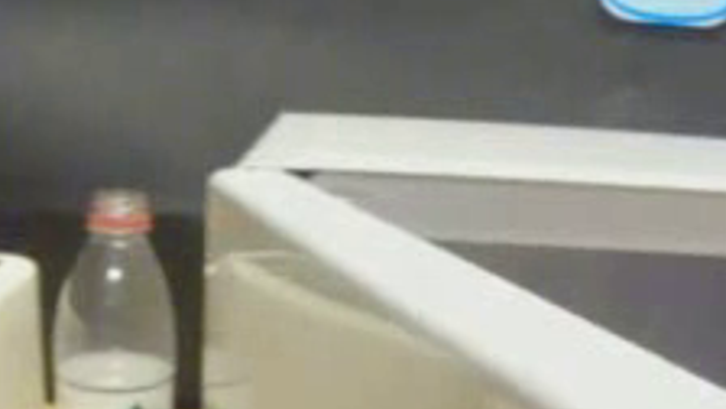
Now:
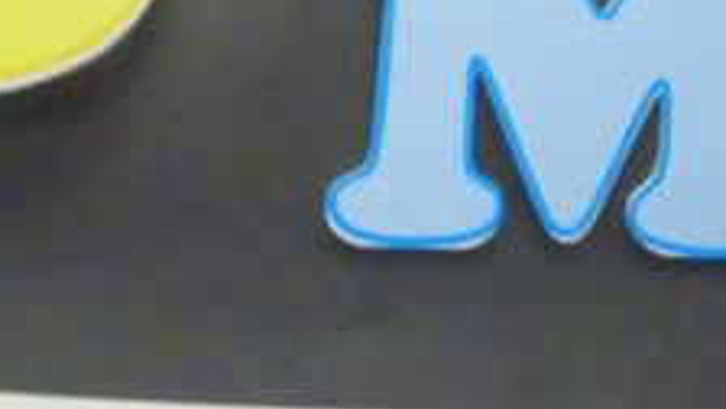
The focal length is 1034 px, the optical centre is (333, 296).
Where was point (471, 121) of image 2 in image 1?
out of view
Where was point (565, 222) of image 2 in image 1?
out of view
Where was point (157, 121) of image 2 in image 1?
out of view
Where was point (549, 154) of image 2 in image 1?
out of view
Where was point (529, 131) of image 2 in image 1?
out of view
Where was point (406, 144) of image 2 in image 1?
out of view
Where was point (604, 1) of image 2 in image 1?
out of view
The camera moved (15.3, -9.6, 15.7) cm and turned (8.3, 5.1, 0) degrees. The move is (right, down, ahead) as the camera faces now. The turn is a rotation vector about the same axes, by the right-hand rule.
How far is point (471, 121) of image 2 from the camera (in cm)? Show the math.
Same point in image 1: out of view, so can't triangulate
Depth by eye: about 69.9 cm
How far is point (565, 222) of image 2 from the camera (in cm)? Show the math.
Same point in image 1: out of view, so can't triangulate
Depth by eye: about 70.6 cm
